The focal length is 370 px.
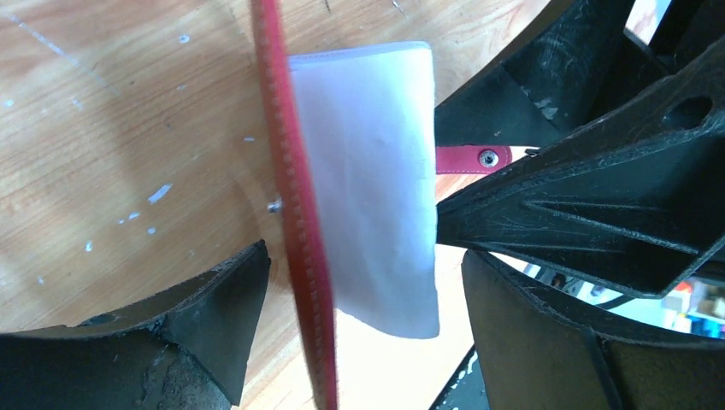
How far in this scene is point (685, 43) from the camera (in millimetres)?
118

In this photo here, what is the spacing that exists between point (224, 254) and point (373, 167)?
0.234 ft

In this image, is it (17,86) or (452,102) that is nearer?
(17,86)

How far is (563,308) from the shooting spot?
8.6 centimetres

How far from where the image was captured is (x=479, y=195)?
0.119 meters

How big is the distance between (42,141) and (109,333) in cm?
8.2

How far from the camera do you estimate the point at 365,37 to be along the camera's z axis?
0.176 meters

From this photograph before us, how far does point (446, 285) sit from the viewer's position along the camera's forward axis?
243 mm

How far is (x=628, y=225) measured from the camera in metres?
0.111

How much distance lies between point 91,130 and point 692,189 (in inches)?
7.09

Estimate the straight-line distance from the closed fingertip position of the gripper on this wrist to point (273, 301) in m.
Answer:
0.048

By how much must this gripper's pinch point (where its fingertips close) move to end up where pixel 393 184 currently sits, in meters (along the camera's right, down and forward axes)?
(0.009, -0.025, -0.033)

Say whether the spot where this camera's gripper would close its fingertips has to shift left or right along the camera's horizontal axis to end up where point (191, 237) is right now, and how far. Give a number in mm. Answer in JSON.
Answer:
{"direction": "left", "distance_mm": 64}

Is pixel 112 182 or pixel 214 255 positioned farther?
pixel 214 255

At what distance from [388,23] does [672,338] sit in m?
0.173

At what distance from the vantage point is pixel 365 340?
201mm

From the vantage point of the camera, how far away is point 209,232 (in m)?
0.140

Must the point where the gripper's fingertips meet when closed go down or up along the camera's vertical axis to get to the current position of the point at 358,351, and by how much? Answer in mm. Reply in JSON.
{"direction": "down", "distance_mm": 60}

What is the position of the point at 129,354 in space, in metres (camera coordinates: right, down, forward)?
(-0.040, 0.024, 0.061)

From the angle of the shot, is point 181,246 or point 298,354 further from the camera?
point 298,354

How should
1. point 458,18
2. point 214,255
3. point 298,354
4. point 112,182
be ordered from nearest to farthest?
point 112,182
point 214,255
point 298,354
point 458,18

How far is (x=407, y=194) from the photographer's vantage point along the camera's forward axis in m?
0.116

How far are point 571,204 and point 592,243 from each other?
0.072 feet

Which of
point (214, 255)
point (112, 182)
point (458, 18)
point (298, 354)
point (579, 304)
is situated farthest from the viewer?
point (458, 18)

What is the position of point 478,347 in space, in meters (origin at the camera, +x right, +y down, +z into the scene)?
(0.038, 0.048, 0.127)

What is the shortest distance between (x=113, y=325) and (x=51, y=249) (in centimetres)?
6.4

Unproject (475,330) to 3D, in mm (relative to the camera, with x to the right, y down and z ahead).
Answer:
(38, 43, 130)
